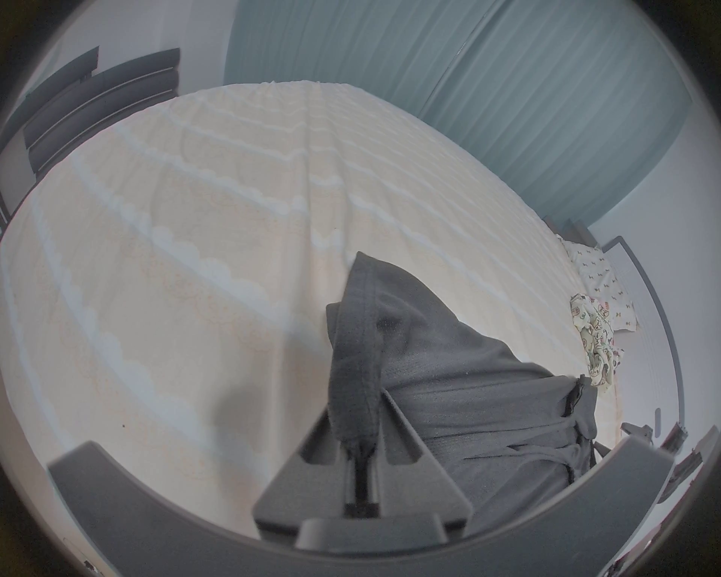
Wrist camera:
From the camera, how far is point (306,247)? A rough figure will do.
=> 138 millimetres
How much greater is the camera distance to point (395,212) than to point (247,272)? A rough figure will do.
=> 96 millimetres
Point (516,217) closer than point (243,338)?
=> nope
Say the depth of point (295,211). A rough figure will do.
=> 150 millimetres
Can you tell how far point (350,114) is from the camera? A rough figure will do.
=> 380 millimetres
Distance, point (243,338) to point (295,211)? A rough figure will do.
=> 106 millimetres
